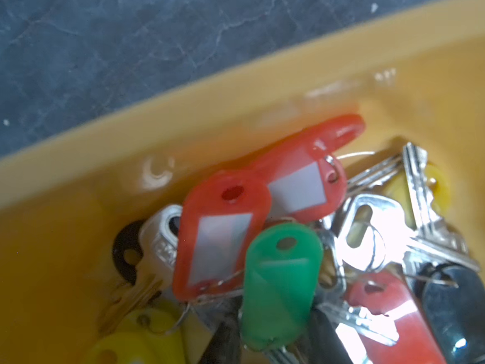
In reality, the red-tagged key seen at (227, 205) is 2.1 cm wide.
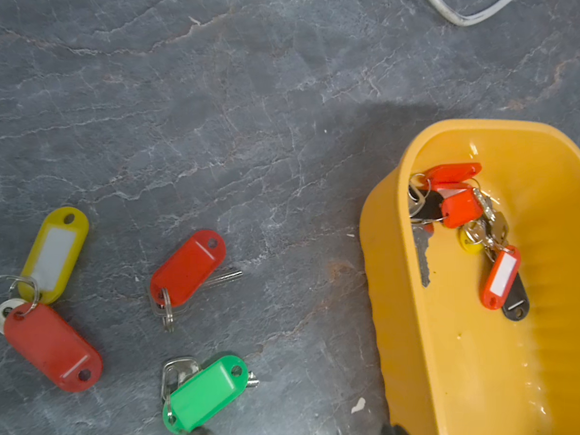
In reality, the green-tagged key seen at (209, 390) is 2.4 cm wide.
